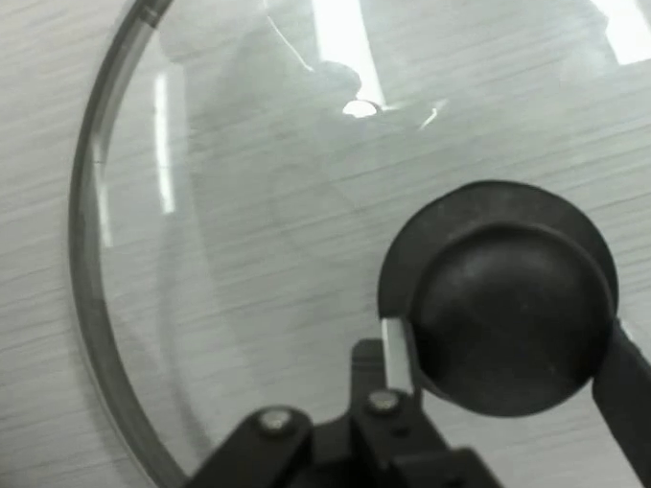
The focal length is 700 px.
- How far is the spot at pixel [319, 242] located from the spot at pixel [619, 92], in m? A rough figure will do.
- 0.11 m
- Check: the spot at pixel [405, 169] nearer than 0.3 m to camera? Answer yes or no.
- yes
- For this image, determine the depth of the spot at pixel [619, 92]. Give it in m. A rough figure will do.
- 0.23 m
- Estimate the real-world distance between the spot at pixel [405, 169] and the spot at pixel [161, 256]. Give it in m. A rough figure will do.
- 0.09 m
